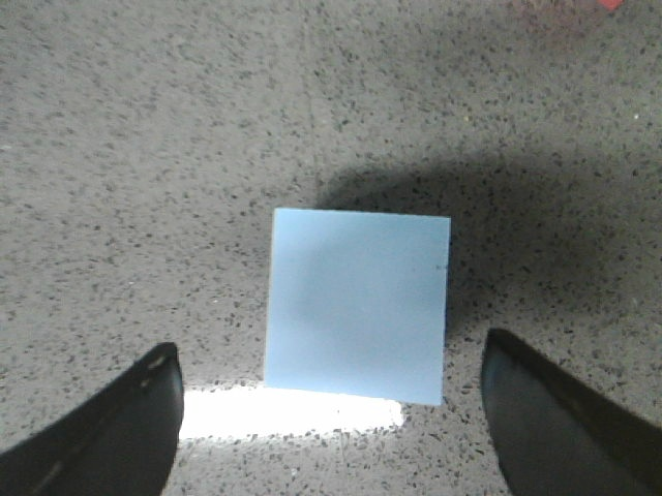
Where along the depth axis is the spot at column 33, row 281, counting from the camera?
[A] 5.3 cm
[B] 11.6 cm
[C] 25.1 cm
C
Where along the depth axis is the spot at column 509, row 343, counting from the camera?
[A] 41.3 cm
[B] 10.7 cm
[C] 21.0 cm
B
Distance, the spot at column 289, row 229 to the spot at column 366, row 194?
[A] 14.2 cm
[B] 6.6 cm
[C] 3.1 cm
B
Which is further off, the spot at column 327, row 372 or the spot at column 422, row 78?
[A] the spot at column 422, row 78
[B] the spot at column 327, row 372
A
